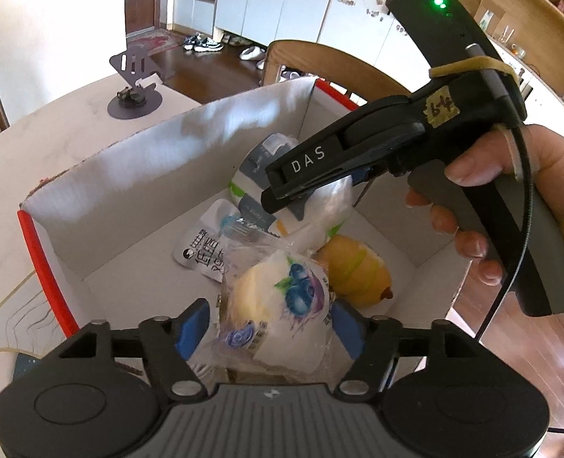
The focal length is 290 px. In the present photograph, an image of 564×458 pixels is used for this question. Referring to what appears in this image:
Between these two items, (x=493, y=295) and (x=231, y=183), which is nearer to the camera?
(x=231, y=183)

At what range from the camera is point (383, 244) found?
29.0 centimetres

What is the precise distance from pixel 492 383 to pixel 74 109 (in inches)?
19.50

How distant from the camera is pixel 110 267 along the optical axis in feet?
0.69

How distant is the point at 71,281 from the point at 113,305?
44 millimetres

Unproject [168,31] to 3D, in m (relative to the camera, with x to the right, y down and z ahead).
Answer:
(-1.090, -1.943, 2.146)

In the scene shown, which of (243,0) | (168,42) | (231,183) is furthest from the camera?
(168,42)

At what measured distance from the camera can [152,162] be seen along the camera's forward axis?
0.18 m

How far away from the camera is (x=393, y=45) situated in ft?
4.27

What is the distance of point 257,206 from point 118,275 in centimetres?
13.4

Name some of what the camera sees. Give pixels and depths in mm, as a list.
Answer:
- blueberry pastry (277,306): 133 mm

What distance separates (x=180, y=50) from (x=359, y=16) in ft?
4.80

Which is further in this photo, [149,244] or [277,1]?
[277,1]

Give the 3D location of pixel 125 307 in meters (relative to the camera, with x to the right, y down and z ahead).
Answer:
(-0.125, 0.062, 0.199)

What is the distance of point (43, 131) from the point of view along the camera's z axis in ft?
0.92

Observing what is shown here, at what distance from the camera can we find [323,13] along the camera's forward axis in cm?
140.2

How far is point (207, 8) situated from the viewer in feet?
6.01

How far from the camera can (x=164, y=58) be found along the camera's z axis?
1.83 m
